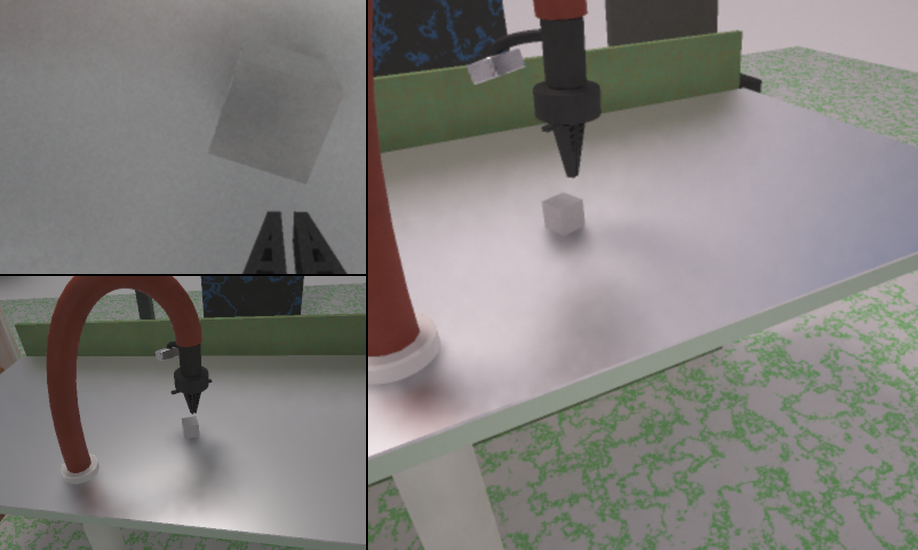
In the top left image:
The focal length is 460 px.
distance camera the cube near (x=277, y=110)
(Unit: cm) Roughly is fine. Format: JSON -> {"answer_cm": 17}
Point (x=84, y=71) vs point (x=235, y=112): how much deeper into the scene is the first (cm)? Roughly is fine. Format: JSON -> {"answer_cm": 5}
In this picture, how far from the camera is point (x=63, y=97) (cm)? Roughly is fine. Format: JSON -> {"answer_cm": 22}
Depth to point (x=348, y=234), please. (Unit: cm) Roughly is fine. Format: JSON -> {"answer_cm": 23}
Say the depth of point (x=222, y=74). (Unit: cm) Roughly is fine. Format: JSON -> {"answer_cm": 20}
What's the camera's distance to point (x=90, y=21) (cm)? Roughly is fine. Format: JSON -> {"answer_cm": 21}
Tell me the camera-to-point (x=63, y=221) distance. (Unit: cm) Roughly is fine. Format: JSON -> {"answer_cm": 25}
